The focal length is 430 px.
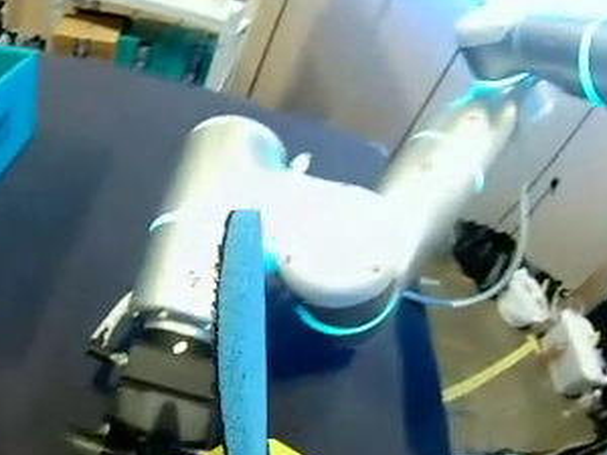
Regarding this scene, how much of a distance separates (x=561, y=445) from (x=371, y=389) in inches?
73.86

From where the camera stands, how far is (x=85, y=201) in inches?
19.87

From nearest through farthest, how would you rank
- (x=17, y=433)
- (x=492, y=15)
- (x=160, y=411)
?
(x=160, y=411) < (x=17, y=433) < (x=492, y=15)

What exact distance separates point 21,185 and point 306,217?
404 mm

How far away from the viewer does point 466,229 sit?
2365mm

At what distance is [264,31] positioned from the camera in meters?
1.95

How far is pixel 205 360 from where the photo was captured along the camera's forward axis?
0.28 m

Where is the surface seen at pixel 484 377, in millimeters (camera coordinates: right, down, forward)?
(831, 643, 1719)

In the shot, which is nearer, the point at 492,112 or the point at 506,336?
the point at 492,112

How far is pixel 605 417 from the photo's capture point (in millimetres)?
1834

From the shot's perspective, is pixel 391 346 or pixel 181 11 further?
pixel 181 11

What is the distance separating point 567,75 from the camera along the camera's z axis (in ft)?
1.23

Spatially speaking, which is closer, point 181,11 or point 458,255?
point 181,11

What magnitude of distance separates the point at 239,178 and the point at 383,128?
1.92m

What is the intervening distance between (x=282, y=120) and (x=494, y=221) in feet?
6.23

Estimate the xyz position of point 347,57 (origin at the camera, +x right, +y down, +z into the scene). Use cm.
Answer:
(22.4, -82.7, 196.1)

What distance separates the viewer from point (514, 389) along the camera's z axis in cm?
175.9

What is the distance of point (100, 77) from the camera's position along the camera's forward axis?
2.437 ft

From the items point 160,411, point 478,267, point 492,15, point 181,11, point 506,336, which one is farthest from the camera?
point 478,267

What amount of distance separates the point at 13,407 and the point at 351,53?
6.531 feet

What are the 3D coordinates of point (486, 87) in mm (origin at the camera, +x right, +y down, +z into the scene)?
(240, -185, 502)

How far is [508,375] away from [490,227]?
35.71 inches

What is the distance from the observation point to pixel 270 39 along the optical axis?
196.9cm
